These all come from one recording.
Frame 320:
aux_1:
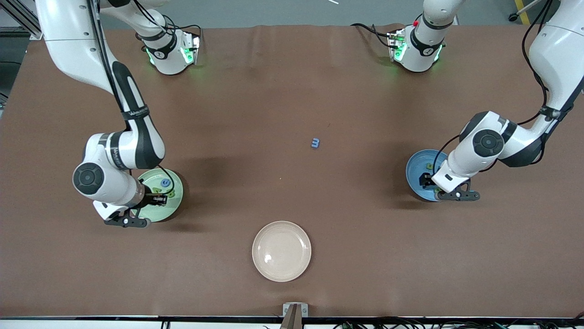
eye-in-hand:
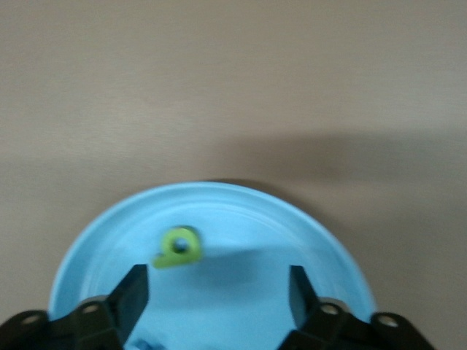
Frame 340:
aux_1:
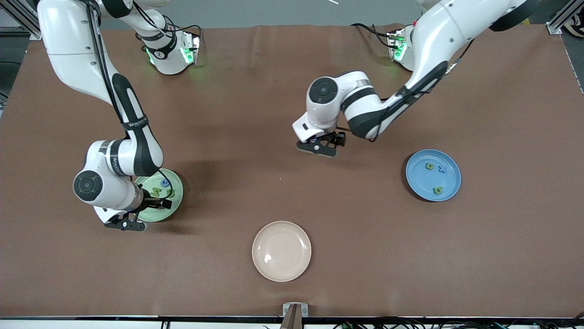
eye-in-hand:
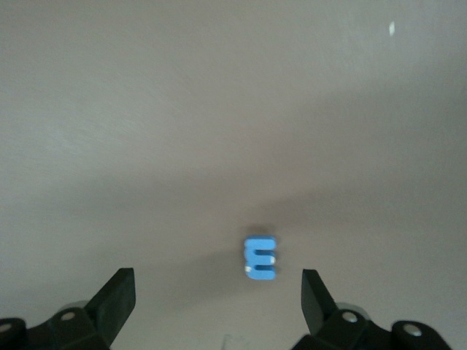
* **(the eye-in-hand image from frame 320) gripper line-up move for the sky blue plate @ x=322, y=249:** right 6.1 cm, up 2.0 cm
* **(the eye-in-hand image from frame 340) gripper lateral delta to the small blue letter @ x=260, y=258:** right 3.1 cm
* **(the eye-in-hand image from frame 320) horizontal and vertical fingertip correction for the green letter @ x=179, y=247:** left 2.7 cm, up 1.5 cm
